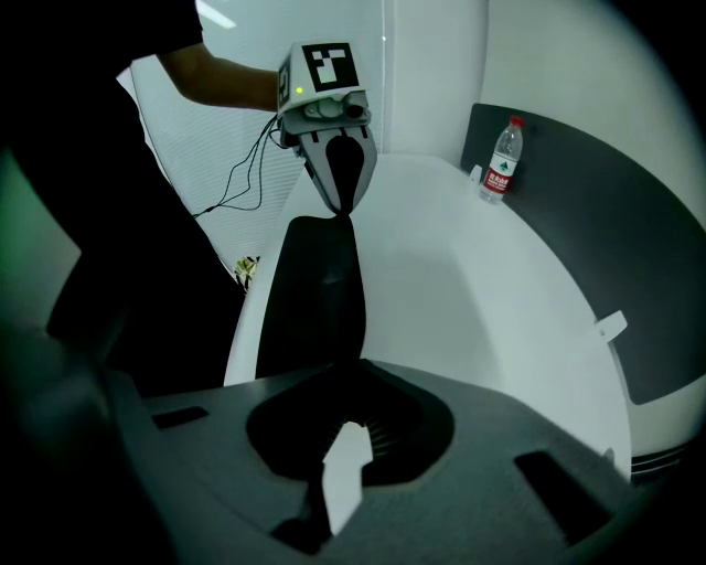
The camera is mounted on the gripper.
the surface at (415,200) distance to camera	348 mm
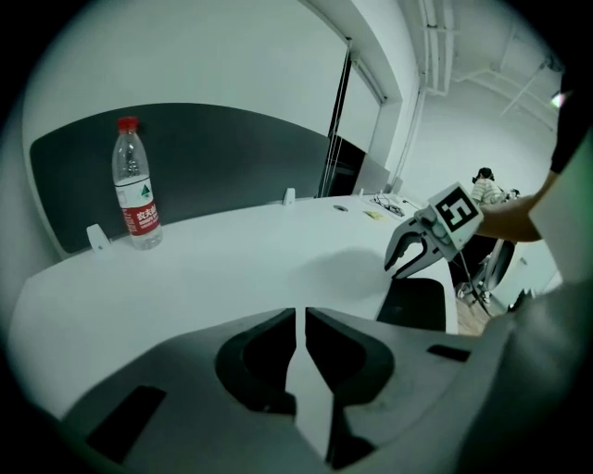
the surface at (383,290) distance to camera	235 mm
